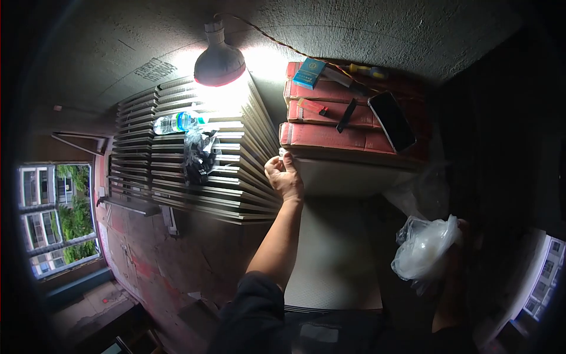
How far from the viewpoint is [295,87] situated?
445mm

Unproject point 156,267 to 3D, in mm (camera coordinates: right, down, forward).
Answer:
(-1566, 969, 1394)

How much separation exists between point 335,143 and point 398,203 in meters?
0.468

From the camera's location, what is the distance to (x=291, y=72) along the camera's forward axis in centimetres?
44.1

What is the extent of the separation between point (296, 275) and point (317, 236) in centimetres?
28.5

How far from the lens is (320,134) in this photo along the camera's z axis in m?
0.439

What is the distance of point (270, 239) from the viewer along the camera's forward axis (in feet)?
1.280

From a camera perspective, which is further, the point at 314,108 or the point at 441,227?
the point at 314,108

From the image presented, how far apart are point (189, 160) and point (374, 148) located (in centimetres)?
50.1

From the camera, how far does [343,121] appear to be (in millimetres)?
427

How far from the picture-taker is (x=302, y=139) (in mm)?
442

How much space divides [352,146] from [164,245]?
1944 millimetres

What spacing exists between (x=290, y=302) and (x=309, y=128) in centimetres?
57.0

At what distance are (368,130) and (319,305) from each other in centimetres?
57.4

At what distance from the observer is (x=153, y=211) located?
1386 millimetres

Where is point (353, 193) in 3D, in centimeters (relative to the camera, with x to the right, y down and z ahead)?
(29.9, 7.0, 93.9)

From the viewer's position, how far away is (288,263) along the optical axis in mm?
378

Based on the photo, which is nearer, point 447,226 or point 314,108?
point 447,226

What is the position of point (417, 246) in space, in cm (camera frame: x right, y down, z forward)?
(20.9, 11.4, 24.9)

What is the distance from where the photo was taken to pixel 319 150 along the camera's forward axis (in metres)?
0.446
